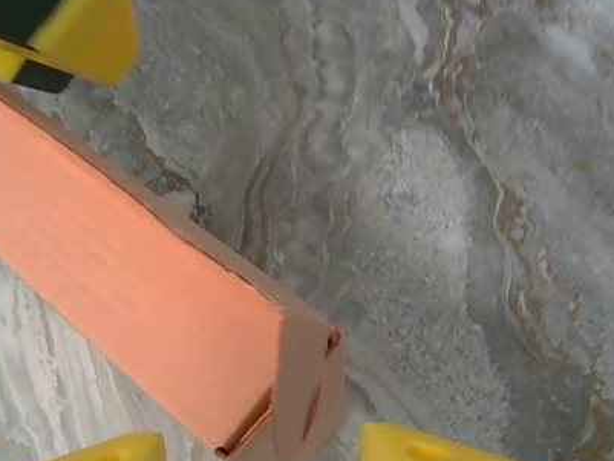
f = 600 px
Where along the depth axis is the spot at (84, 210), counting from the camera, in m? approx. 0.158m
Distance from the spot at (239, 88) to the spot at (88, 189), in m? approx. 0.174m
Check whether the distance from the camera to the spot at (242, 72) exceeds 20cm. yes
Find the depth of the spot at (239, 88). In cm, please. approx. 32.0cm
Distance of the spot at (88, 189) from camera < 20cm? yes
